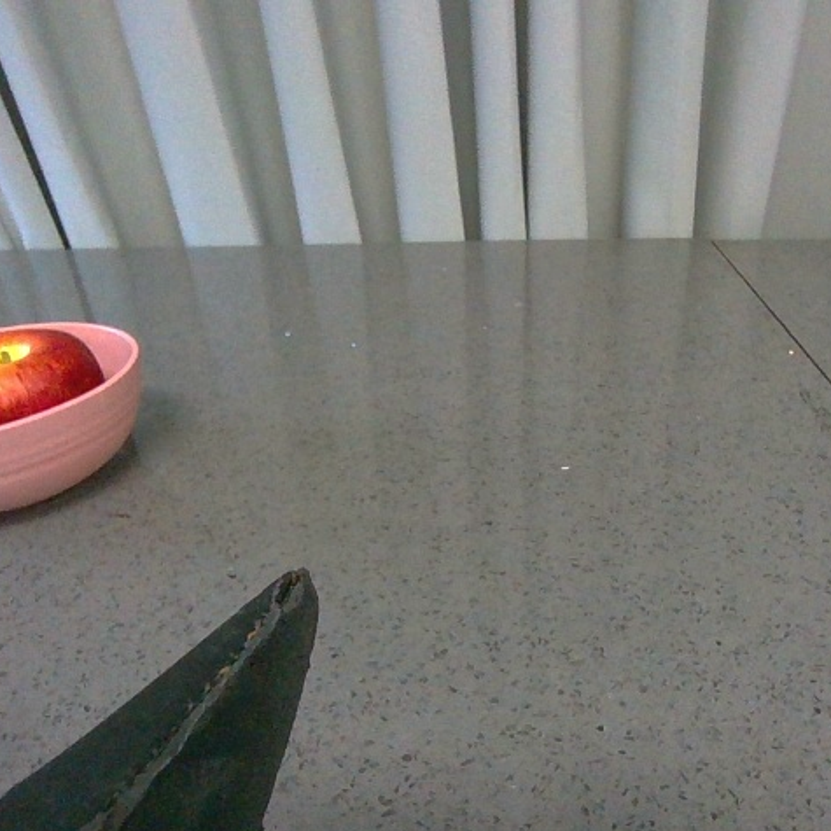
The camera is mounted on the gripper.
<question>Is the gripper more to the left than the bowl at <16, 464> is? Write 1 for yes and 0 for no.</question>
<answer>0</answer>
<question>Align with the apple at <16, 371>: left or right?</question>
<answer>Left</answer>
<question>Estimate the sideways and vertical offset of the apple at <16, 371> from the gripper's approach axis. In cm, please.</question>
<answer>Left 25.1 cm, down 7.3 cm</answer>
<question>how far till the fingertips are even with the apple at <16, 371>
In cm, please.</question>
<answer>22.4 cm</answer>
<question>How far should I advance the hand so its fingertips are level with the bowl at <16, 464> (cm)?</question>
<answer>17.0 cm</answer>
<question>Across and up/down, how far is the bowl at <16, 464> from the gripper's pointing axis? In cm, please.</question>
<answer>Left 22.3 cm, down 9.0 cm</answer>
